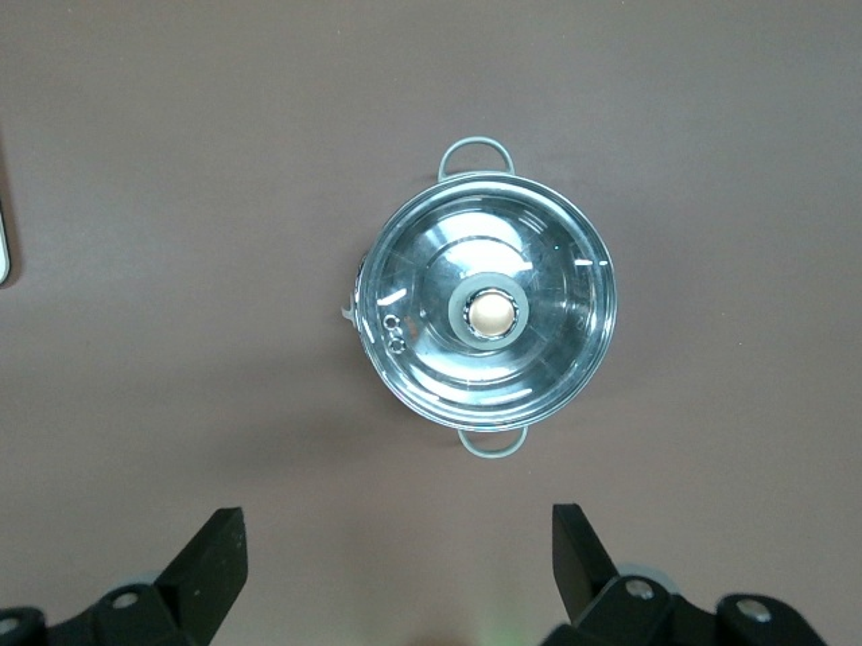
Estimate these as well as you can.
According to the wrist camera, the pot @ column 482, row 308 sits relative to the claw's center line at 42 millimetres up.
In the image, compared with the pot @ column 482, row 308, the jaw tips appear lower.
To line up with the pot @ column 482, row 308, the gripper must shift right.
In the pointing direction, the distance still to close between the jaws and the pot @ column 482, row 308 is 275 millimetres.
